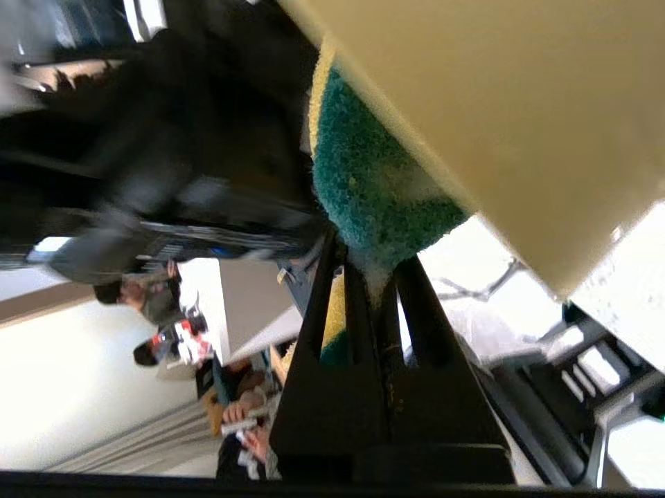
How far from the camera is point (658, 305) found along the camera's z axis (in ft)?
0.76

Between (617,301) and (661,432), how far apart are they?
90.3 cm

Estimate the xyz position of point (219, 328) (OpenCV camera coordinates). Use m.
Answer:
(-0.428, 0.304, 1.684)

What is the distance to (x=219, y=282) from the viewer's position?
1.54 metres

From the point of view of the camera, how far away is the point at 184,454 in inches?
160.04

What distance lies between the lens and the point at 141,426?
167.40 inches

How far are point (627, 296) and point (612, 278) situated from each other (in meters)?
0.01

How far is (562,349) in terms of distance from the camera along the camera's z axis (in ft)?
2.87

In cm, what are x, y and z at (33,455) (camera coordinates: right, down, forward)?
(-260.4, 180.1, 378.8)

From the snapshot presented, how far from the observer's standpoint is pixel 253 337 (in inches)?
70.18

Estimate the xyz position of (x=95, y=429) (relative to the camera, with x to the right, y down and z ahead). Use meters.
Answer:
(-2.169, 1.649, 3.997)

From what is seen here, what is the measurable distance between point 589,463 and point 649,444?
0.56 metres

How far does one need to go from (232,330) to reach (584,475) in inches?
53.49

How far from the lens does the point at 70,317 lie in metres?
3.48

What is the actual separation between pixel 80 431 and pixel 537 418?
4.47 metres

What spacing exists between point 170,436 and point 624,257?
15.288 ft

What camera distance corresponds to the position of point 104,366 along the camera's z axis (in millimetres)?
3785

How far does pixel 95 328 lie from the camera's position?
142.40 inches
